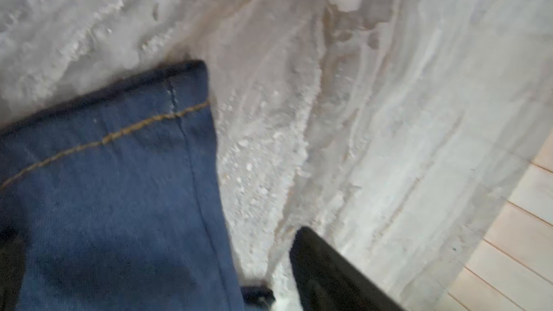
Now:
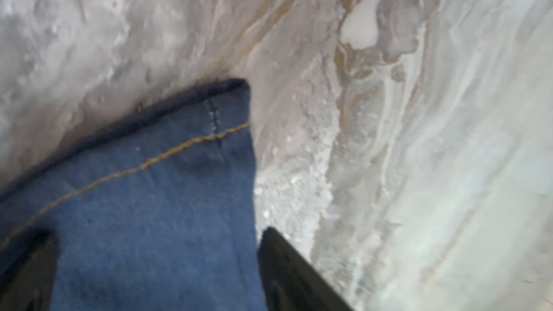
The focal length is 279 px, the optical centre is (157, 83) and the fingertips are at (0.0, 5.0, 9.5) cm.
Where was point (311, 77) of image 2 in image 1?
[301, 34]
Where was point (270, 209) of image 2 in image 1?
[253, 162]
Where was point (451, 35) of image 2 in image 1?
[419, 9]
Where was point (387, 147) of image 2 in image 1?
[357, 111]
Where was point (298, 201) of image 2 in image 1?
[277, 156]
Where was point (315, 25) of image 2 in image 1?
out of view
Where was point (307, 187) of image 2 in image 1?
[287, 143]
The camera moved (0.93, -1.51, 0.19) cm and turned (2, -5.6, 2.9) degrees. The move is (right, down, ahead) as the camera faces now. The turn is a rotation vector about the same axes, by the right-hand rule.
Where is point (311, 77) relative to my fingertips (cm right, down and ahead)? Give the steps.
In image 1: (301, 34)
Lens distortion: small
Without the rotation = (301, 34) rotated by (-2, 5.6, -2.9) degrees = (334, 33)
Parallax in y = 33 - 77 = -44 px
Pixels from centre = 33 - 83 = -50 px
Depth = (focal length · move down - pixels from centre · move ahead) / parallax = (279 · (-1.51) - (-50) · 0.19) / (-44) = (-421.29 - (-9.5)) / (-44) = -411.79 / (-44) = 9.4 cm
Right of the camera = (x - centre x) · depth / focal length = (311 - 157) · 9.4 / 279 = 5.2 cm
Down from the camera = (y - centre y) · depth / focal length = (77 - 83) · 9.4 / 279 = -0.2 cm
Offset = (right, down, depth) - fingertips = (5.2, -0.2, 9.4) - (0.0, 5.0, 9.5) = (5.2, -5.2, -0.1) cm
Between the fingers? no
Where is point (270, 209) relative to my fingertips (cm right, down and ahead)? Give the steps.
In image 1: (253, 162)
Lens distortion: small
Without the rotation = (253, 162) rotated by (-2, 5.6, -2.9) degrees = (290, 170)
Parallax in y = 170 - 209 = -39 px
Pixels from centre = 170 - 83 = 87 px
Depth = (focal length · move down - pixels from centre · move ahead) / parallax = (279 · (-1.51) - 87 · 0.19) / (-39) = (-421.29 - 16.53) / (-39) = -437.82 / (-39) = 11.2 cm
Right of the camera ≈ 4.5 cm
Down from the camera ≈ 4.7 cm
Offset = (right, down, depth) - fingertips = (4.5, 4.7, 11.2) - (0.0, 5.0, 9.5) = (4.5, -0.3, 1.7) cm
Between the fingers? no
